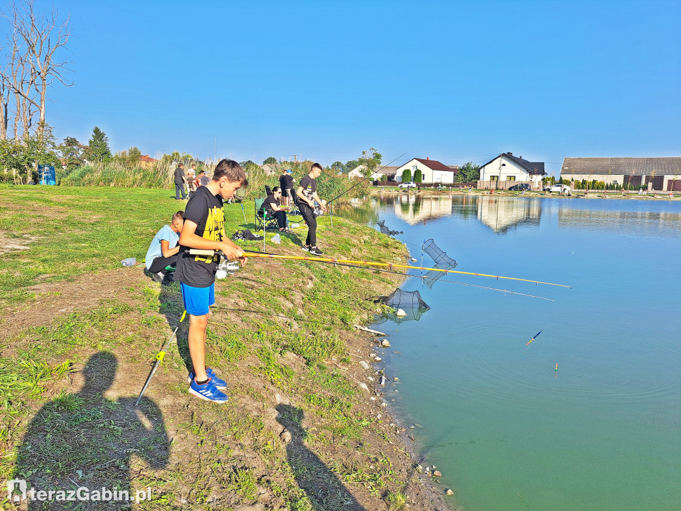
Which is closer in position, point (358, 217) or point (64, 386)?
point (64, 386)

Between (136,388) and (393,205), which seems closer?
(136,388)

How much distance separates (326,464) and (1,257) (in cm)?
627

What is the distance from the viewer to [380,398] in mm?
5922

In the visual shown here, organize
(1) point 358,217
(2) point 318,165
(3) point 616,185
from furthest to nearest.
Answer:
1. (3) point 616,185
2. (1) point 358,217
3. (2) point 318,165

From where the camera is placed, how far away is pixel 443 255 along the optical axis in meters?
14.3

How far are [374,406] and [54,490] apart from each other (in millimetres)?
3637

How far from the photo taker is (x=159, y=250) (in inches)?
256

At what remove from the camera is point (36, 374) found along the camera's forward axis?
3590 mm

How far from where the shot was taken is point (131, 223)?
1144 cm

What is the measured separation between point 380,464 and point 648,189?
85.6 metres

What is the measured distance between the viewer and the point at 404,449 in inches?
190

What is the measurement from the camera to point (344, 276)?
35.2ft

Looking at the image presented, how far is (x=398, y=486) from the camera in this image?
4.12 m

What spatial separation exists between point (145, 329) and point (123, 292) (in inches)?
44.4

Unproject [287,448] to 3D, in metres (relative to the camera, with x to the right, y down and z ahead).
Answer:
(-0.47, 1.73, 4.01)

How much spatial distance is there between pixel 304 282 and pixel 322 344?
2523mm

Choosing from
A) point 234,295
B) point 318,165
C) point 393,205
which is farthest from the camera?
point 393,205

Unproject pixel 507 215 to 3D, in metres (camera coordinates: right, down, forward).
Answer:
(12.39, -2.94, 33.22)

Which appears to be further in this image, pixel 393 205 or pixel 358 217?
pixel 393 205

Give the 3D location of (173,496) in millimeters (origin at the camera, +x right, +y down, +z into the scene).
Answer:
(-1110, 1602, 2977)

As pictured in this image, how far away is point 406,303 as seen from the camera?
384 inches

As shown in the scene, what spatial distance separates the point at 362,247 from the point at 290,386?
957 cm
